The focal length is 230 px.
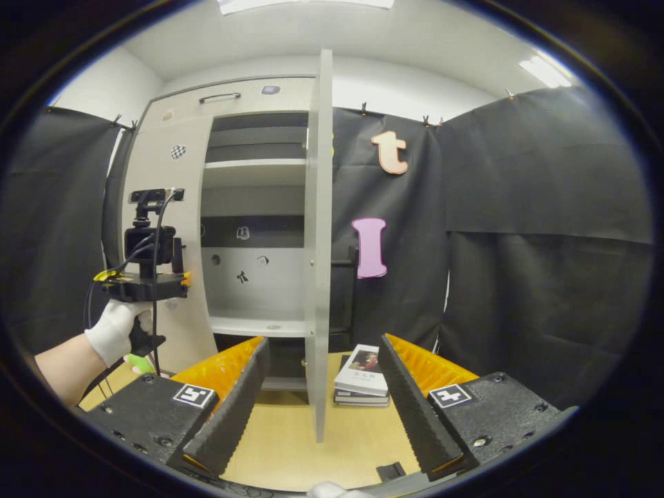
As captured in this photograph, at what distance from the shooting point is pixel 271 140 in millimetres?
650

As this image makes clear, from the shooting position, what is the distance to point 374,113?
104.0cm

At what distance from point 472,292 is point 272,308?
0.95m

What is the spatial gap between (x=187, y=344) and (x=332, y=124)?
0.63 meters

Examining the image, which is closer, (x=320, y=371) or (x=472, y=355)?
(x=320, y=371)

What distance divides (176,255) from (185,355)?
0.34m

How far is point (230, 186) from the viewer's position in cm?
68.1

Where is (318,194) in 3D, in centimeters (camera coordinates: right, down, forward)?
(-1.3, -6.0, 20.9)

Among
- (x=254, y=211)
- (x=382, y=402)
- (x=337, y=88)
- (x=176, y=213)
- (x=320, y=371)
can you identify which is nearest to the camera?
(x=320, y=371)

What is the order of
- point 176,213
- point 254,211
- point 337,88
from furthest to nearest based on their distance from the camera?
point 337,88 > point 254,211 > point 176,213

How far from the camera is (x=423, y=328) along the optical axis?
1.16 m

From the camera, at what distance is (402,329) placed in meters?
1.14

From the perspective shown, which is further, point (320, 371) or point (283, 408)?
point (283, 408)

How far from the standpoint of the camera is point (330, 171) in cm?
20.8

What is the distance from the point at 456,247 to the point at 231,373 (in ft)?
3.98

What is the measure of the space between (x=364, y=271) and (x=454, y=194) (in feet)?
2.22

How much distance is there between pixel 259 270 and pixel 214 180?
418mm

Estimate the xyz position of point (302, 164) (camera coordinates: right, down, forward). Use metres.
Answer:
(-0.063, -0.212, 0.458)

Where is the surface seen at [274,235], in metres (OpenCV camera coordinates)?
(-0.213, -0.058, 0.810)

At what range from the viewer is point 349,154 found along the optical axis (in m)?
1.02

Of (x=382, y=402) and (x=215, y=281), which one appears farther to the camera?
(x=215, y=281)

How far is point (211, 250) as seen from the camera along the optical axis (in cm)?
78.5

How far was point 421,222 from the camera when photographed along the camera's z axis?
3.589 feet
